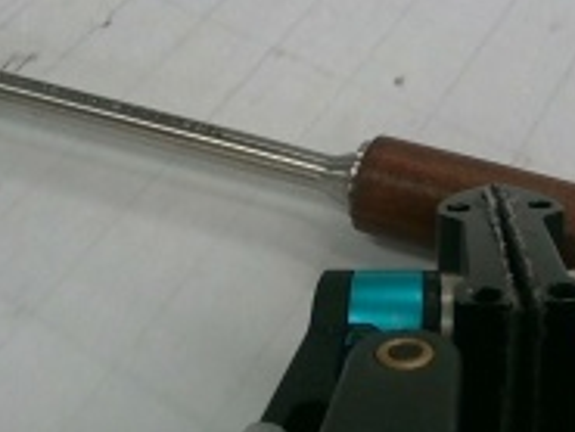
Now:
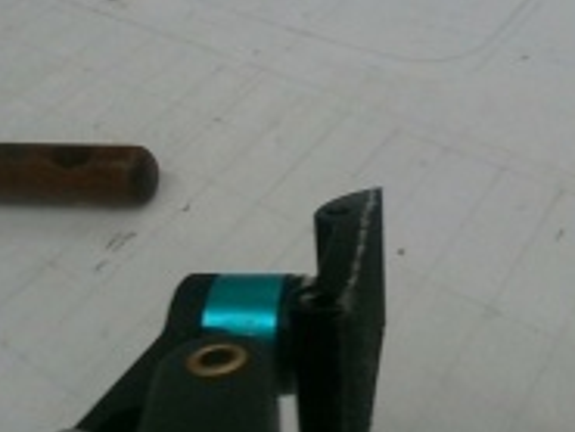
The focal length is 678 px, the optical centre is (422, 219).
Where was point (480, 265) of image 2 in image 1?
[504, 100]
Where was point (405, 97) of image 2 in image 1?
out of view
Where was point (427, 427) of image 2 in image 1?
hidden
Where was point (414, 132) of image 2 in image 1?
out of view
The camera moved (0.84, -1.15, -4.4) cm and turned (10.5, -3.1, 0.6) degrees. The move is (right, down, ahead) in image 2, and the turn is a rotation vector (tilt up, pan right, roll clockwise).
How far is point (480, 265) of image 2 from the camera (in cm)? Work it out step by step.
In image 1: (504, 100)
Lens distortion: small
Corrected for the turn = (504, 100) rotated by (-10.5, 3.1, -0.6) degrees = (539, 224)
Parallax in x = 539 − 480 = 59 px
Pixels from centre = 539 − 422 = 117 px
Depth = (focal length × move right − pixels from centre × move ahead) / parallax = (678 × 0.84 − 117 × (-4.4)) / 59 = (569.52 − (-514.8)) / 59 = 1084.32 / 59 = 18.4 cm
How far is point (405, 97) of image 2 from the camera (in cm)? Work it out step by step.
In image 1: out of view, so can't triangulate
Estimated depth ≈ 23.4 cm
